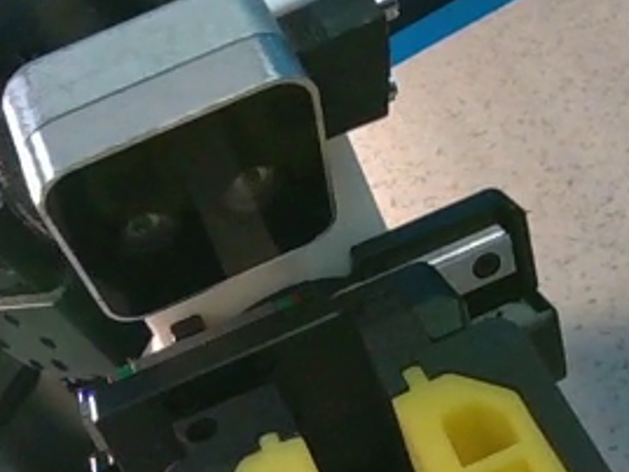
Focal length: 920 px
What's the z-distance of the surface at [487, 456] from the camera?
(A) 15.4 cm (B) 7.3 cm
A
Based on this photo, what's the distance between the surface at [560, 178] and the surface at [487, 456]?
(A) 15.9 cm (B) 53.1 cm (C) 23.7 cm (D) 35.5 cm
D
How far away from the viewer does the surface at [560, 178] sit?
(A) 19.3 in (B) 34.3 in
A
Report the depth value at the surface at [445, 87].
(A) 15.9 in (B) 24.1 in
B
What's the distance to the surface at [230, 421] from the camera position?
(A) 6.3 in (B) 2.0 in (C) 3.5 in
A
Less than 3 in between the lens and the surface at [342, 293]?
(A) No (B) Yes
A
